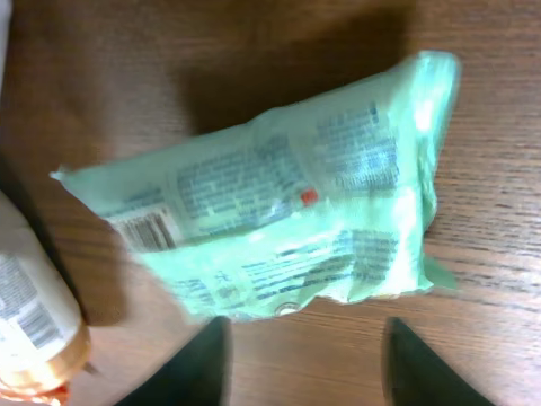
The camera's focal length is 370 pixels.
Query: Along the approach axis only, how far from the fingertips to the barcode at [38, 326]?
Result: About 6.4 cm along the axis.
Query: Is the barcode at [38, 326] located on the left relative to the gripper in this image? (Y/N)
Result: Y
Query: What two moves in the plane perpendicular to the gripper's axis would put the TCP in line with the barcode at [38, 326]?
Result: The gripper should go 13.1 cm to the left and 5.9 cm down.
